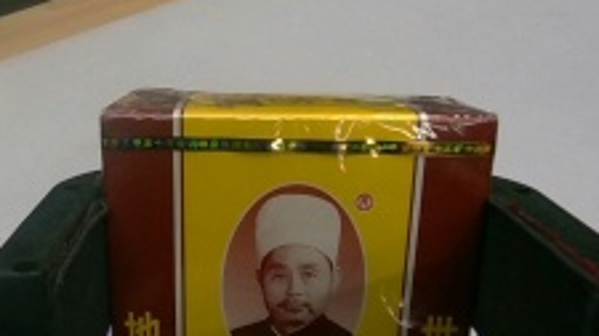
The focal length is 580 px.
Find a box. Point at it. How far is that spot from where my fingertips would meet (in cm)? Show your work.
Where the fingertips would meet: at (281, 217), depth ≈ 11.4 cm
Box: at (296, 204), depth ≈ 8.4 cm
Ahead = object depth − fingertip depth = 8.4 − 11.4 = -3.0 cm
Right of the fingertips ≈ 0.0 cm
Down from the fingertips ≈ -0.4 cm
Total distance = √(ahead² + right² + down²) = √((-3.0)² + 0.0² + (-0.4)²) = 3.0 cm
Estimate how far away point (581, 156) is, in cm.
29.1
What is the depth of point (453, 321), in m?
0.089
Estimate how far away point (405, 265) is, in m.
0.087
